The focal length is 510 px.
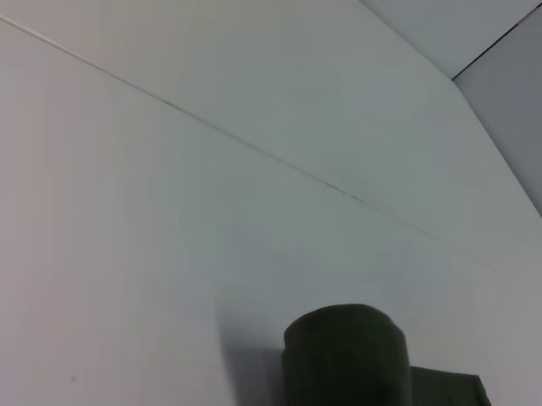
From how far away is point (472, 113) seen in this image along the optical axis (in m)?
1.041

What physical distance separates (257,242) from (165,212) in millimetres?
61

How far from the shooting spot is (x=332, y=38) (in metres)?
0.677

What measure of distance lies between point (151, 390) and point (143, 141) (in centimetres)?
13.9

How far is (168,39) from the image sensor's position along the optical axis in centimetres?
37.3

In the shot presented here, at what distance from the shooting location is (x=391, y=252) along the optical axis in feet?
1.334

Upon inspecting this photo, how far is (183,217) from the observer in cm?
26.5

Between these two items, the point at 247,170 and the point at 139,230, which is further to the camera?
the point at 247,170

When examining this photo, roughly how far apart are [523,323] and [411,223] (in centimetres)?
16.0

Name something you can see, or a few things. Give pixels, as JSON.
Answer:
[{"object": "shirt", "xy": [346, 354]}]

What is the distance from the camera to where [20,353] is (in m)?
0.169

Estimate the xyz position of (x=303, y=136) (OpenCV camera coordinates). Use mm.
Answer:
(32, -58, 427)

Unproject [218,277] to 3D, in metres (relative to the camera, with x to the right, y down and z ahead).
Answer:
(-0.023, 0.035, 0.255)

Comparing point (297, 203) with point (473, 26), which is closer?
point (297, 203)

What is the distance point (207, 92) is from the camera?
363 mm

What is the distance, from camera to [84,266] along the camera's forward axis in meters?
0.206

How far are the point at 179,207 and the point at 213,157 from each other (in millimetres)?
61
